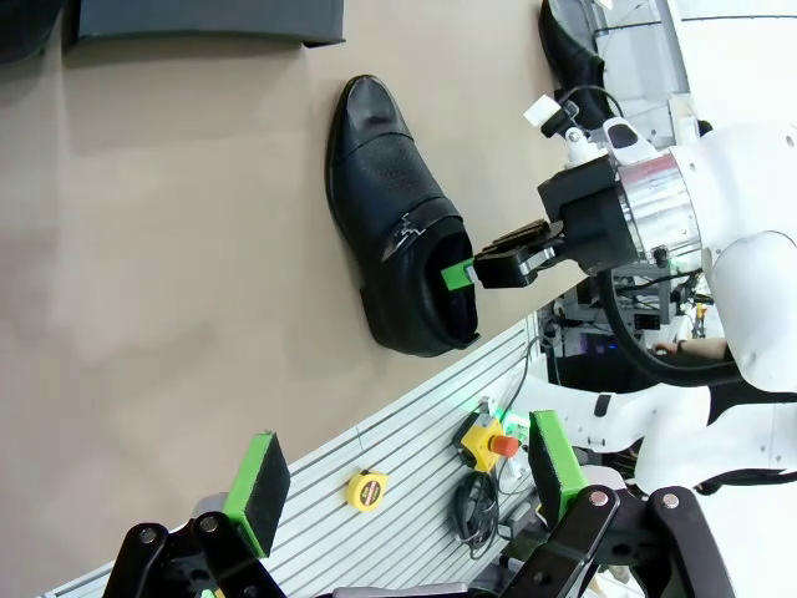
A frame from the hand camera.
Q1. the held shoe seen at x=399, y=249, width
Use cm. Return JSON.
A1. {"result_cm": 10.3}

Q2. What's the range from the camera to the held shoe seen at x=399, y=249 (cm)? Return JSON.
A2. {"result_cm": 38.2}

